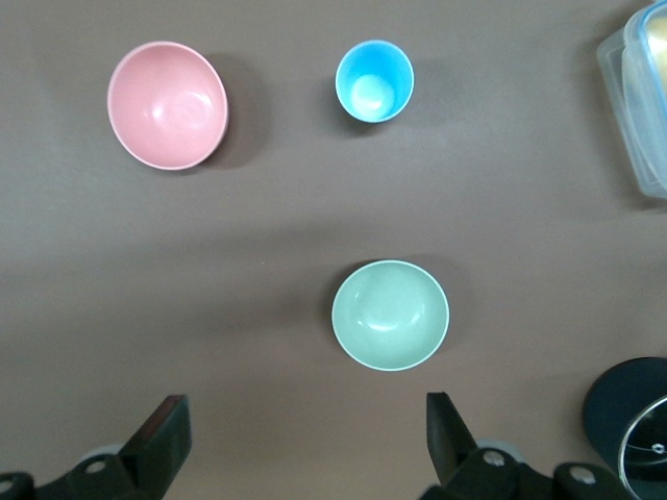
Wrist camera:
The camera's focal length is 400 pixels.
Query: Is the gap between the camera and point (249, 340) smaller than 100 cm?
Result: yes
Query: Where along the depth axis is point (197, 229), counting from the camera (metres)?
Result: ~0.518 m
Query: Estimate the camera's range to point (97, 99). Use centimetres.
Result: ~49.7 cm
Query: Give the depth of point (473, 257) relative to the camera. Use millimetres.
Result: ~500 mm
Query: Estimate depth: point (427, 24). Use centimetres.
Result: ~45.6 cm
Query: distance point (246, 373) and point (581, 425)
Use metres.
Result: ~0.451 m
